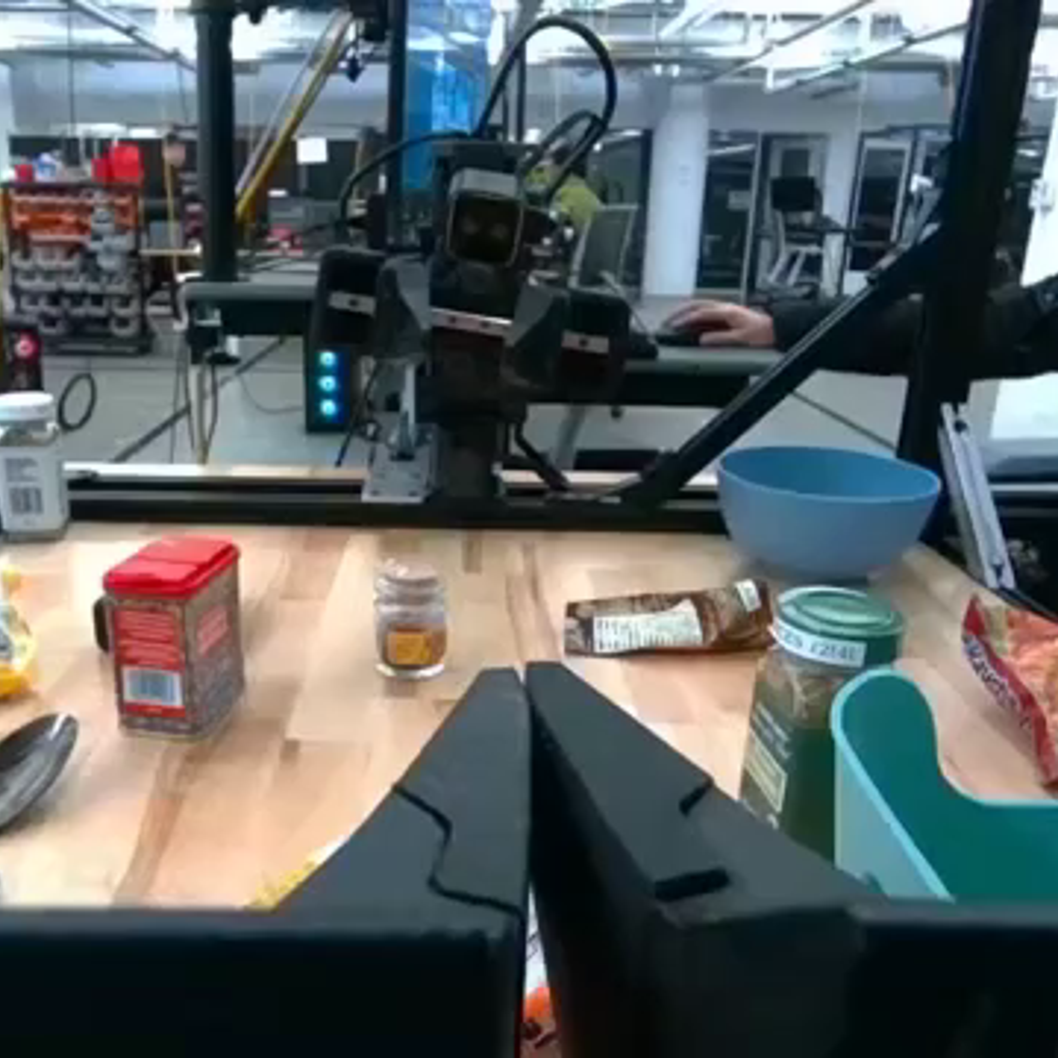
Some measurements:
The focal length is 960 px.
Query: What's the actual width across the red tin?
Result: About 0.068m.
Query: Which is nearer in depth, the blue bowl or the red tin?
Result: The red tin.
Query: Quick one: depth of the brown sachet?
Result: About 0.562m.
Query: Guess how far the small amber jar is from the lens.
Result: About 0.514m.
